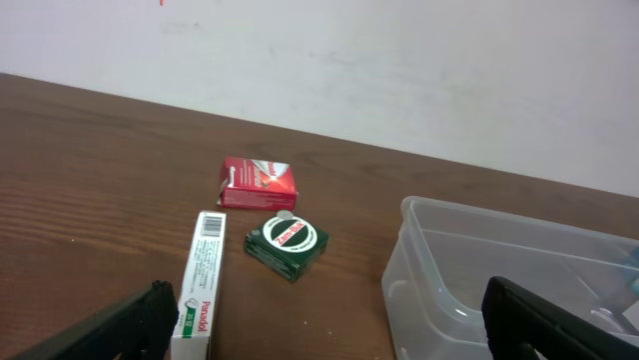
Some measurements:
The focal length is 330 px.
Looking at the dark green box at 287,243 and the red box at 258,183, the one lying farther from the gripper's fingertips is the red box.
From the dark green box at 287,243, the spot where the white Panadol box at 196,305 is lies, in the camera's frame, 0.05 m to the left, 0.02 m down and 0.11 m back.
